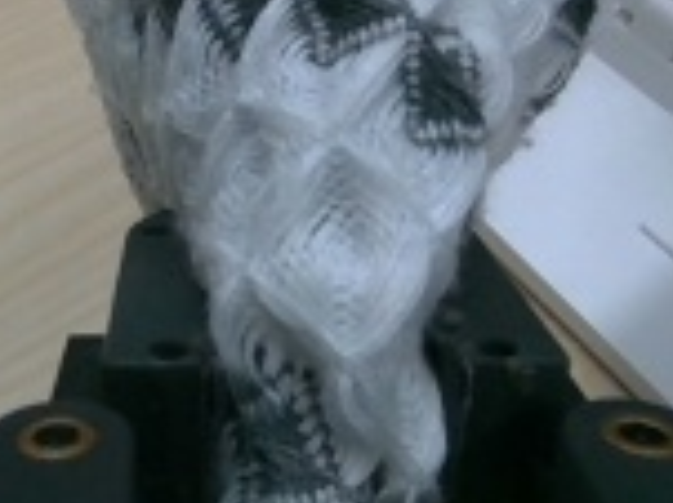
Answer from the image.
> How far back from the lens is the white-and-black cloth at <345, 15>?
7.7 centimeters
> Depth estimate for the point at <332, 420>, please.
7.7 centimeters
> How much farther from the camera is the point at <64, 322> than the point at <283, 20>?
18.5 centimeters
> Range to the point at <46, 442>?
7.1 centimeters
